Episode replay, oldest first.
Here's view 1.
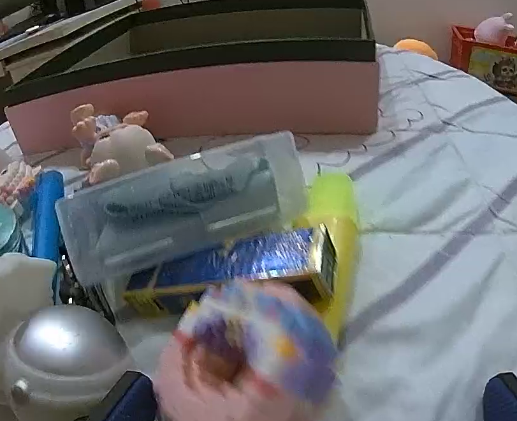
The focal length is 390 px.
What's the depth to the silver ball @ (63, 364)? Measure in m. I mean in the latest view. Estimated at 0.093 metres.
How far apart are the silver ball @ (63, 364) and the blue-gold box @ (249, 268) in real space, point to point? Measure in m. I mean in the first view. Approximately 0.064 metres.
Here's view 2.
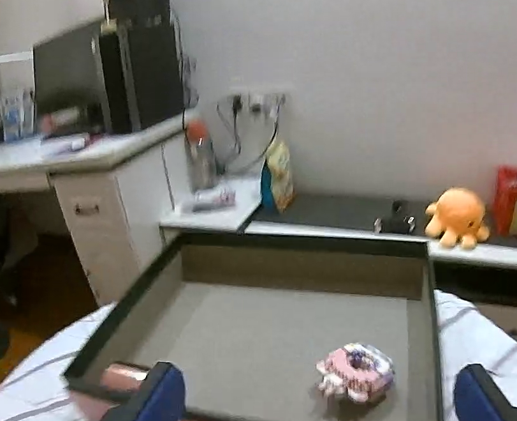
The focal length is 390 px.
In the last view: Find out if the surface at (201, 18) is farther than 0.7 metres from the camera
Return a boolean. true
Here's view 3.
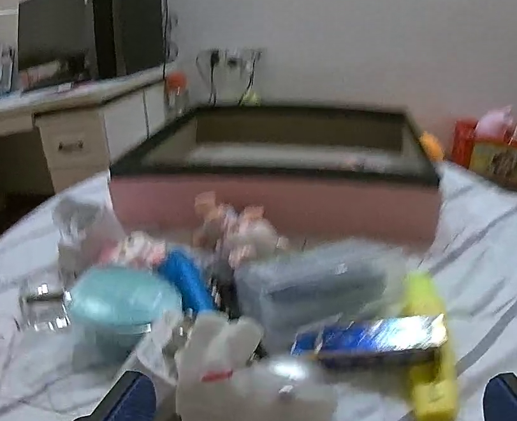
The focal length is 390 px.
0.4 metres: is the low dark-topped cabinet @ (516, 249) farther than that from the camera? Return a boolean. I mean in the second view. true
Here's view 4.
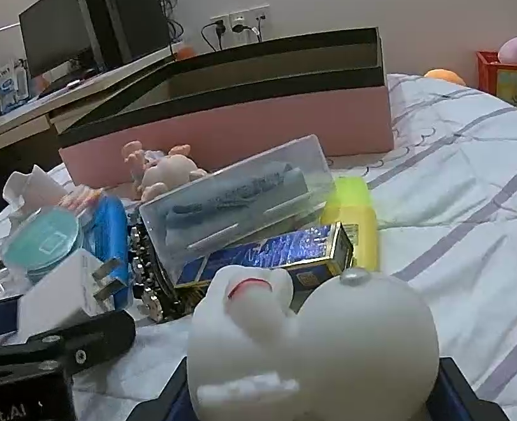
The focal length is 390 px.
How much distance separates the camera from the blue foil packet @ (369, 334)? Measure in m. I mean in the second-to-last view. About 0.184 metres.
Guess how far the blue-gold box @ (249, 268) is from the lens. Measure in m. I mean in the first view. The camera is 0.125 metres from the blue-gold box @ (249, 268).
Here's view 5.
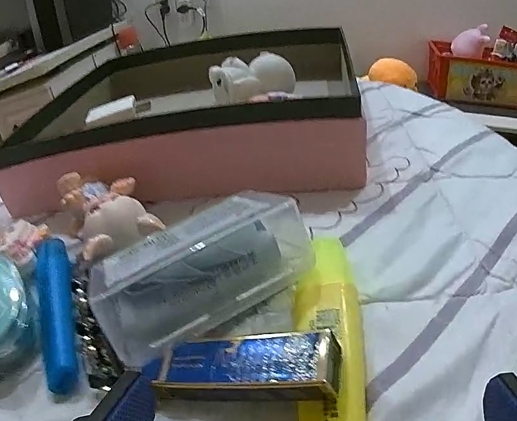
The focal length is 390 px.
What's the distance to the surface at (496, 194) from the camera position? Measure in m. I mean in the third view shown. Roughly 0.368 metres.
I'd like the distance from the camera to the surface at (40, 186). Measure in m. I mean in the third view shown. Its depth is about 2.128 metres.
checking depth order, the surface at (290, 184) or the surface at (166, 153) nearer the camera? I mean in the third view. Looks like the surface at (290, 184).
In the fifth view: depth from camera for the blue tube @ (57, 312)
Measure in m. It's about 0.167 metres away.
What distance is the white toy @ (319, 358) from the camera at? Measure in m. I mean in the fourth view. 0.086 metres.
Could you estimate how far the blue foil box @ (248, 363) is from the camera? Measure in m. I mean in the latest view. It's about 0.125 metres away.
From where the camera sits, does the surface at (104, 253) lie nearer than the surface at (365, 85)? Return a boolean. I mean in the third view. true
